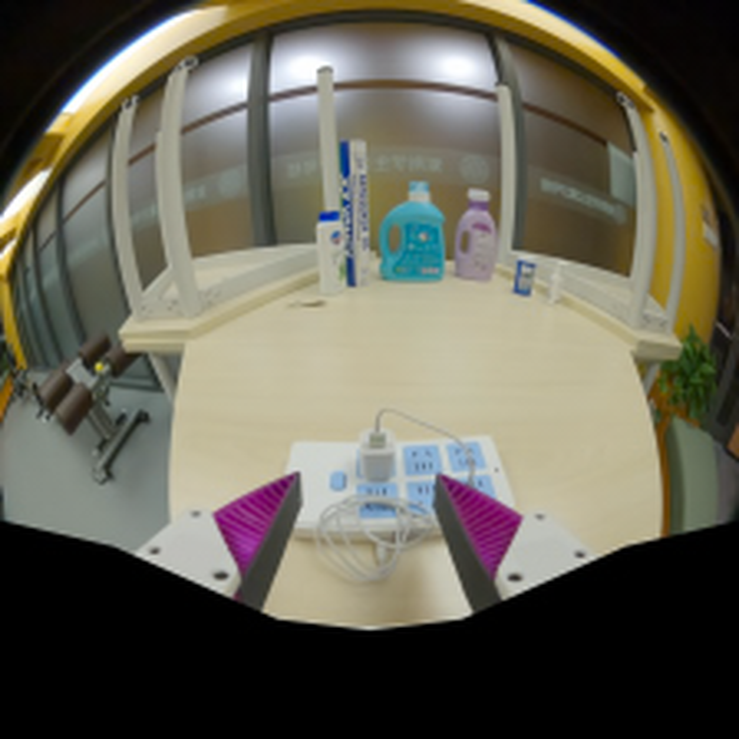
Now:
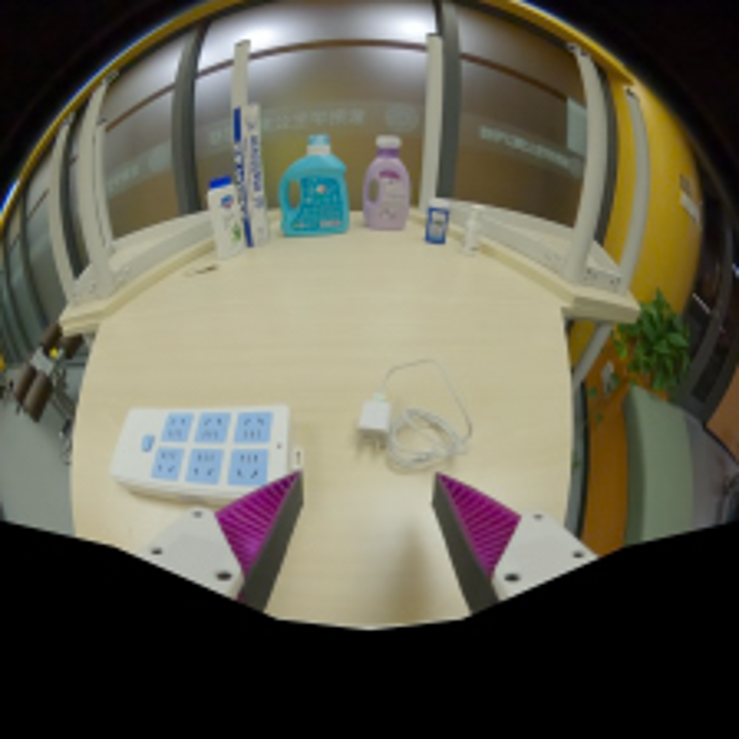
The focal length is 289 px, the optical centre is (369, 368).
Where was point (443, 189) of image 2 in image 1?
[518, 242]
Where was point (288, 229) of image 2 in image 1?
[389, 272]
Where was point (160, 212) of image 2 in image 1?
[230, 240]
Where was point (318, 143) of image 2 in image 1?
[418, 190]
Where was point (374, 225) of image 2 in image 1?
[464, 275]
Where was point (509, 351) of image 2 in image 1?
[607, 388]
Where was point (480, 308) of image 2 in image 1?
[578, 354]
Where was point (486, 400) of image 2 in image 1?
[604, 426]
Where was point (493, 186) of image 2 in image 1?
[553, 237]
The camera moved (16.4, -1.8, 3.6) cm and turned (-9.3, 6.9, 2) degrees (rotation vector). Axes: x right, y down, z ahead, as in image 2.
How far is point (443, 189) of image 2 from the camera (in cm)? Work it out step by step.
Match in image 1: (518, 242)
Lens distortion: too large to triangulate
Estimated depth ≈ 85.9 cm
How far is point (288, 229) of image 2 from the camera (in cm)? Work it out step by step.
Match in image 1: (389, 272)
Lens distortion: too large to triangulate
Estimated depth ≈ 66.7 cm
